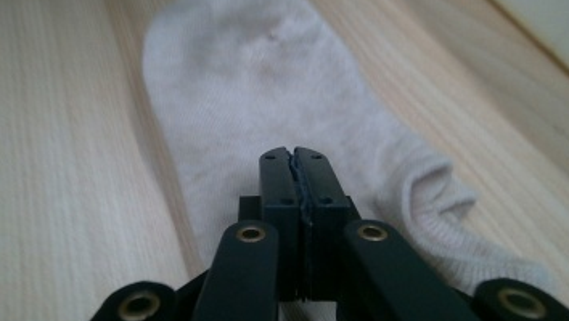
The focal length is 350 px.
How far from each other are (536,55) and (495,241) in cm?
9.9

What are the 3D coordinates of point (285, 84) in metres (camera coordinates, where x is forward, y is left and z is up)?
(0.125, 0.000, 0.027)

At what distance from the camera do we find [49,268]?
0.344 ft

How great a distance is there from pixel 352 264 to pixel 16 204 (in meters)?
0.116

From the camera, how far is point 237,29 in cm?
13.1

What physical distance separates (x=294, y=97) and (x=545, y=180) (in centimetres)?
9.7

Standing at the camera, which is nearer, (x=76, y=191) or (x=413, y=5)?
(x=76, y=191)

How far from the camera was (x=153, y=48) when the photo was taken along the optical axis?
12.5cm

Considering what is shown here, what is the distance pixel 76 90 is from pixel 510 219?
0.172 m

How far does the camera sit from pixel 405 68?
157mm

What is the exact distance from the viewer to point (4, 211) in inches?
4.43

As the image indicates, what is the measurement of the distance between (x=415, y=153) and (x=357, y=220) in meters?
0.051

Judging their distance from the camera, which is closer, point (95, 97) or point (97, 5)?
point (95, 97)

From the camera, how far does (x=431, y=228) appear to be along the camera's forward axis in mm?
97

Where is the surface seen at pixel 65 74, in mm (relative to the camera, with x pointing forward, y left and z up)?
(143, 94, 37)

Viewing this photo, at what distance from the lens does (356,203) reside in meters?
0.103

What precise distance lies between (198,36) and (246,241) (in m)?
0.095

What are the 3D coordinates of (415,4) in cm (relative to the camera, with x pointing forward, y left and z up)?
(18.0, -6.6, 8.0)

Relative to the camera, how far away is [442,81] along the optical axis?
15.5 centimetres

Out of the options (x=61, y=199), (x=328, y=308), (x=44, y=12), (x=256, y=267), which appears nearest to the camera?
(x=256, y=267)

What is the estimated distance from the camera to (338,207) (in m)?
0.070

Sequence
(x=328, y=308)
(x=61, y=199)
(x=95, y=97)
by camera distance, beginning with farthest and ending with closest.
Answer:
1. (x=95, y=97)
2. (x=61, y=199)
3. (x=328, y=308)

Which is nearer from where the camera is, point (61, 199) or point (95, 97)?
point (61, 199)
